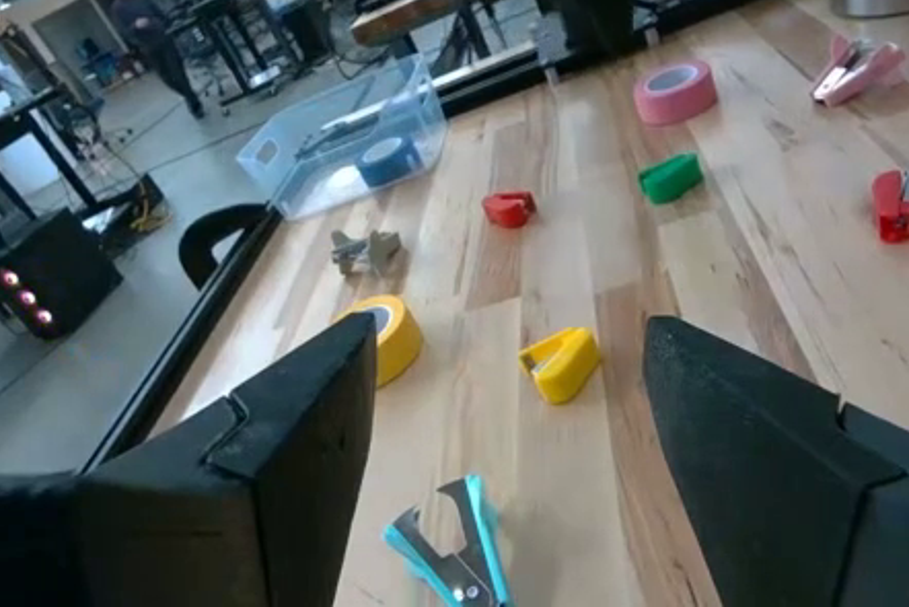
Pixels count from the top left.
To aim the arm at the small metal-clawed stapler remover at [463, 577], jog it 1 centimetre to the left and 15 centimetres down.
The distance separating the red stapler at [901, 186] from the fingertips is 30 centimetres.
Counting only the direction the gripper points, the small metal-clawed stapler remover at [463, 577] is ahead of the jaw tips by 10 centimetres.
